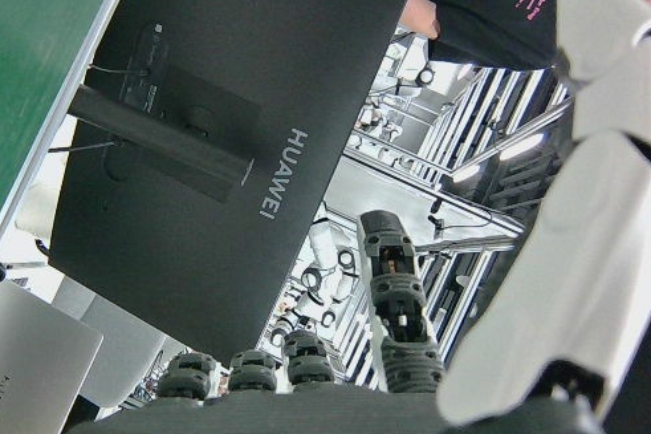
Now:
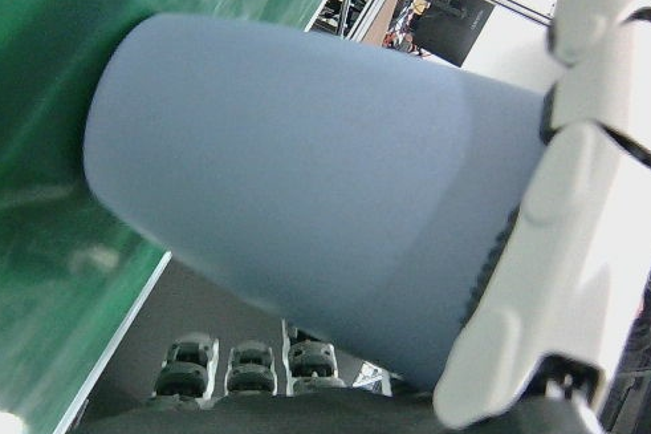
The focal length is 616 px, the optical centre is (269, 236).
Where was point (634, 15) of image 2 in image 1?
moved
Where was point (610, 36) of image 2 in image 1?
moved
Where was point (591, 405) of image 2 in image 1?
on the gripper
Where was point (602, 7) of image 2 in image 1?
moved
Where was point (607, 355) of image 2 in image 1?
on the gripper
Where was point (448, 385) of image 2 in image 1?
on the gripper
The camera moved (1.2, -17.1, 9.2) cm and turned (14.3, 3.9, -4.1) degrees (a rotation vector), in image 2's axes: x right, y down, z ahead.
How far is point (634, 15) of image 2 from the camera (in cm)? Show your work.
Same point in image 1: it moved, so can't triangulate
Estimated depth ≈ 8.2 cm
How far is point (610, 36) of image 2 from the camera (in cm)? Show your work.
Same point in image 1: it moved, so can't triangulate
Estimated depth ≈ 8.2 cm
